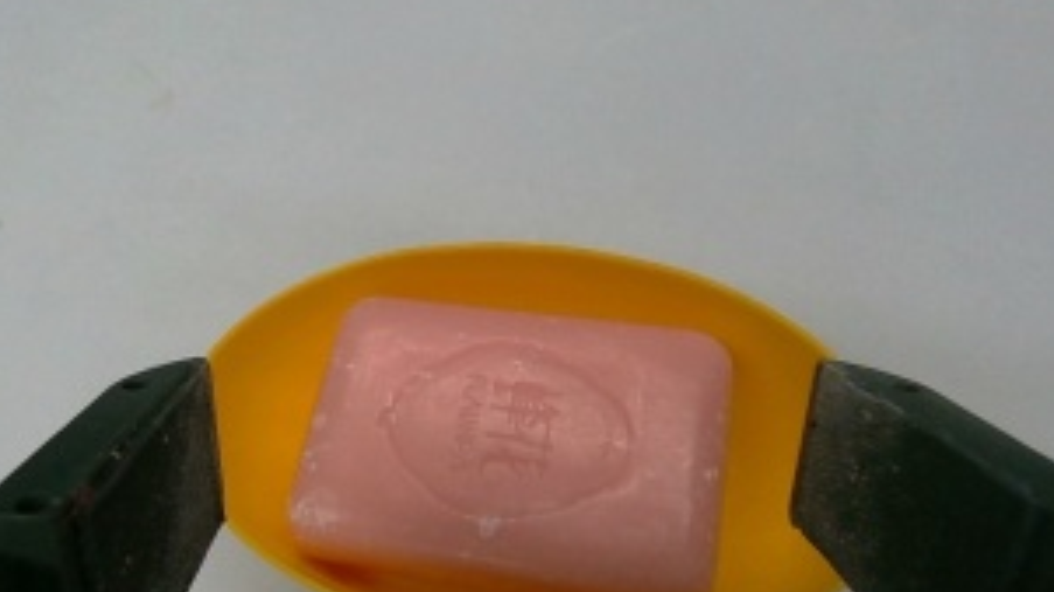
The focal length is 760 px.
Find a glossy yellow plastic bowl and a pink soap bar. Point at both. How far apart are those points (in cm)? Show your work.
Glossy yellow plastic bowl: pixel (523, 278), depth ≈ 15.4 cm
Pink soap bar: pixel (512, 457), depth ≈ 13.5 cm
Offset in the image plane ≈ 3.4 cm
Depth offset = 15.4 − 13.5 = 1.9 cm
Total distance = √(offset in the image plane² + depth offset²) = √(3.4² + 1.9²) = 3.9 cm
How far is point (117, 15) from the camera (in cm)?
29.5
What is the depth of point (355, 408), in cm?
14.3
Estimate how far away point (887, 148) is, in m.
0.210
